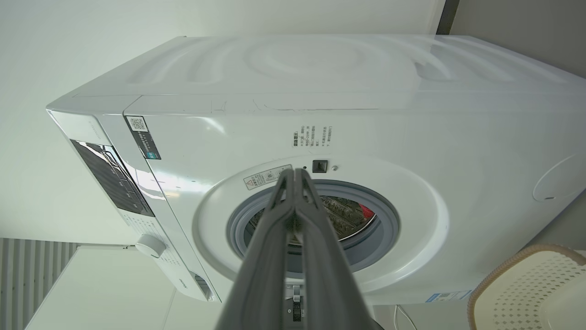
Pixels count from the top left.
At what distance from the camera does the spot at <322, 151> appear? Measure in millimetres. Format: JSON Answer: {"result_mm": 296}
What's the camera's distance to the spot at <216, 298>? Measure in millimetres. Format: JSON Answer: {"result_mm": 602}
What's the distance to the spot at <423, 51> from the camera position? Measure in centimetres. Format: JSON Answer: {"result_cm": 49.1}
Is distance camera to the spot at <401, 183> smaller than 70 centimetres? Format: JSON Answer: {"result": true}
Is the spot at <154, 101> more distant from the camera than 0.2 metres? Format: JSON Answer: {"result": true}
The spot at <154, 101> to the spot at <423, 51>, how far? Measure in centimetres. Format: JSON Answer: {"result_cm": 53.7}
